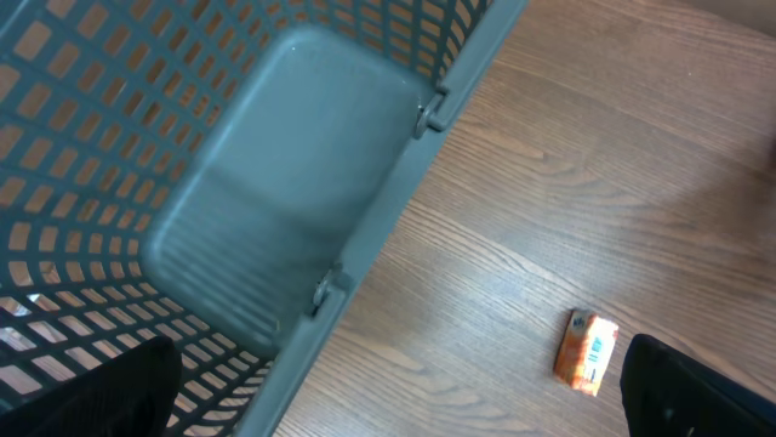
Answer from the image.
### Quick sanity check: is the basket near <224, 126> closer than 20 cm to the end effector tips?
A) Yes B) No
B

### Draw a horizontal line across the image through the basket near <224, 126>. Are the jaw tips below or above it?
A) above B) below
B

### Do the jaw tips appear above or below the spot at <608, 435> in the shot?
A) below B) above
B

